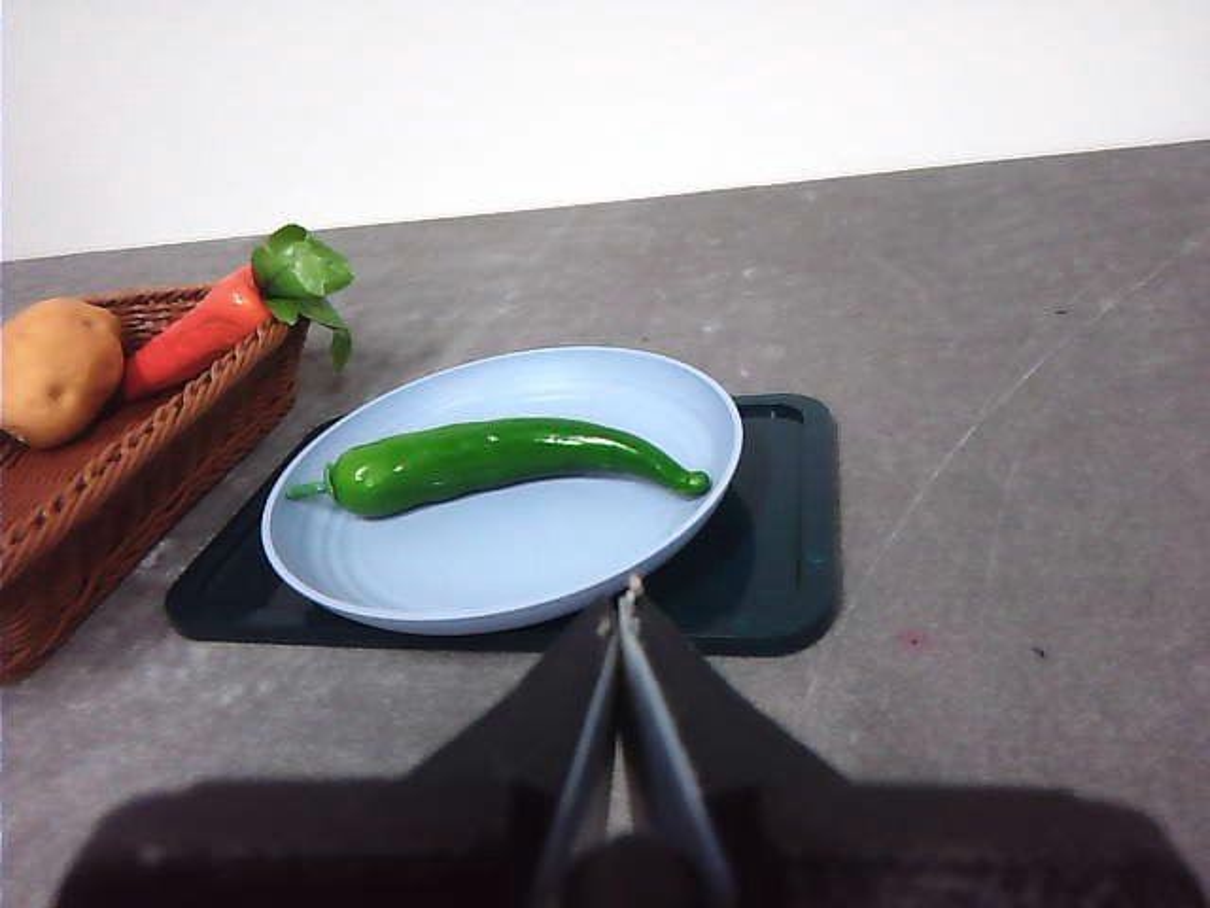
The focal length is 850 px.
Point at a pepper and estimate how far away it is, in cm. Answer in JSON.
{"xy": [397, 473], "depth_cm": 36.0}
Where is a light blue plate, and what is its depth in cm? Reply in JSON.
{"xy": [501, 558], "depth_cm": 33.9}
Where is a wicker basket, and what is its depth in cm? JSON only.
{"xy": [89, 502], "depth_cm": 32.3}
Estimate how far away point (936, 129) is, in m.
0.669
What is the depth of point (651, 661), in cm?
10.4
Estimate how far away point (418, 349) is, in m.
0.545
